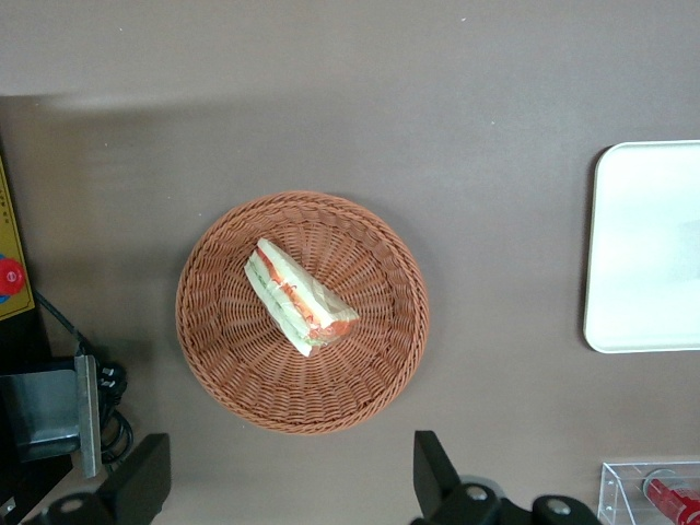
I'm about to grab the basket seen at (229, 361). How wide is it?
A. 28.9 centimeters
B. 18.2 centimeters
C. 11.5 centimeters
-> A. 28.9 centimeters
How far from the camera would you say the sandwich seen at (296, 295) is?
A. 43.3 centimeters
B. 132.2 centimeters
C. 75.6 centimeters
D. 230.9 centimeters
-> A. 43.3 centimeters
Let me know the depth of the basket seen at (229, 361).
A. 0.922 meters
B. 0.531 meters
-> B. 0.531 meters
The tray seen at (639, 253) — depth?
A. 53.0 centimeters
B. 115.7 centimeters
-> A. 53.0 centimeters
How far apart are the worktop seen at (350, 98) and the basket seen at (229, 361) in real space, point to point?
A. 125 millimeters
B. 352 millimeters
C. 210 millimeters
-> B. 352 millimeters
